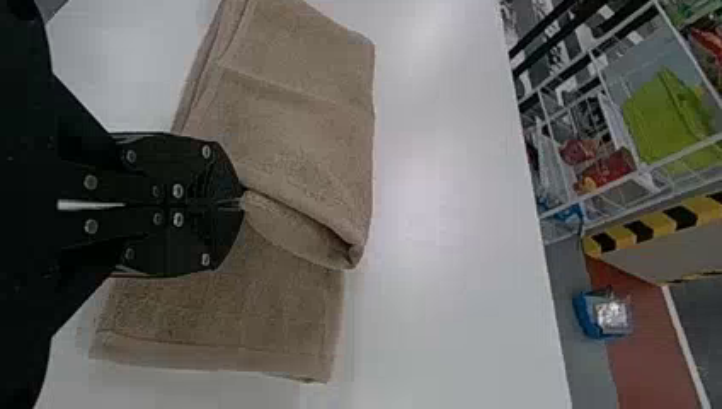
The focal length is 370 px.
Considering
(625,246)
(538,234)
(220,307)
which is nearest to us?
(220,307)

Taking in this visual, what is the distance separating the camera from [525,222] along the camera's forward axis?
0.53m

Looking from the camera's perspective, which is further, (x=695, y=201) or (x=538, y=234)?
(x=695, y=201)

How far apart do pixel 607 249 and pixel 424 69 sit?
6.771 feet

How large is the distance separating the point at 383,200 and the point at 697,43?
5.427ft

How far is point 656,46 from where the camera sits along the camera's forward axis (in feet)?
6.16

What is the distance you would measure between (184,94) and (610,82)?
225.6 centimetres

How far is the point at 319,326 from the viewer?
28.5 cm

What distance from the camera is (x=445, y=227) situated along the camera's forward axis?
43.7 cm

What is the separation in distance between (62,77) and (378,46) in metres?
0.37

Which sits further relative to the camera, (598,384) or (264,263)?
(598,384)

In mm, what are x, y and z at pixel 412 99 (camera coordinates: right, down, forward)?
(64, -144, 514)

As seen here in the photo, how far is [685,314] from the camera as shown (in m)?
2.55

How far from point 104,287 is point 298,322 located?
132 millimetres

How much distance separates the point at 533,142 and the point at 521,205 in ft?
5.98

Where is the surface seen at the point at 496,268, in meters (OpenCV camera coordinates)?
(0.159, 0.080, 0.452)

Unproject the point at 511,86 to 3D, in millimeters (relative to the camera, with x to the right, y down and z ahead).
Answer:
(272, -219, 691)

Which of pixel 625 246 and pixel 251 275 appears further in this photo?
pixel 625 246

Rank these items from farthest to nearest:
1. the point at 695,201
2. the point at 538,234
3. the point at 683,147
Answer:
the point at 695,201 → the point at 683,147 → the point at 538,234

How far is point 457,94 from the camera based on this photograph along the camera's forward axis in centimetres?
58.1

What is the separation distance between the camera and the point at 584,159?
1611 mm

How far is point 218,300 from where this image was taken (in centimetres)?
25.8

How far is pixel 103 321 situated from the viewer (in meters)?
0.22
